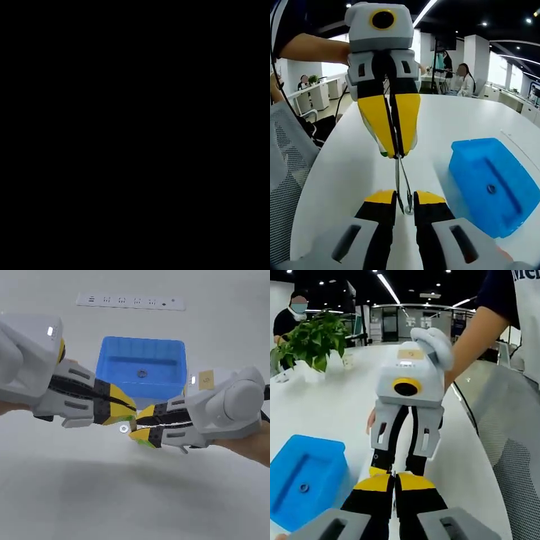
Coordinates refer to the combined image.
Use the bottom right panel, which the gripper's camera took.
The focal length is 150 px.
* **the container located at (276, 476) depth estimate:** 16.2 centimeters
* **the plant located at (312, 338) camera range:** 45.5 centimeters
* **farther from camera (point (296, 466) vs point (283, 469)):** point (296, 466)
